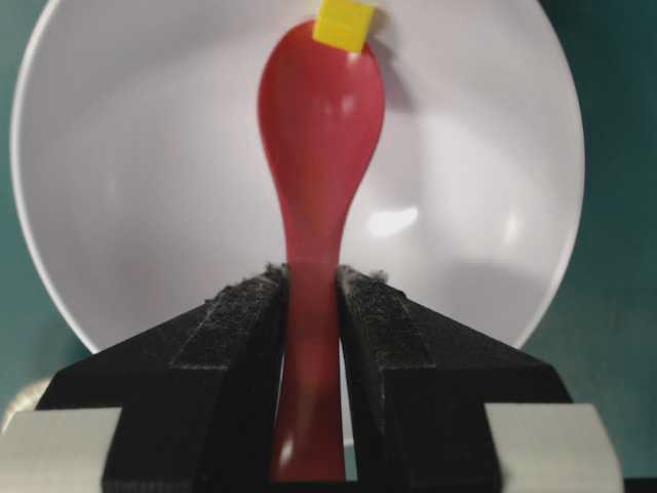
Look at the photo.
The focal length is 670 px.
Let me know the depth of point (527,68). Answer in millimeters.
170

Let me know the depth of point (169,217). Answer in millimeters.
224

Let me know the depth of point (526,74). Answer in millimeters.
172

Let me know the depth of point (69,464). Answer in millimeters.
71

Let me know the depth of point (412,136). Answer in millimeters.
216

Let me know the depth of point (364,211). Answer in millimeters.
227

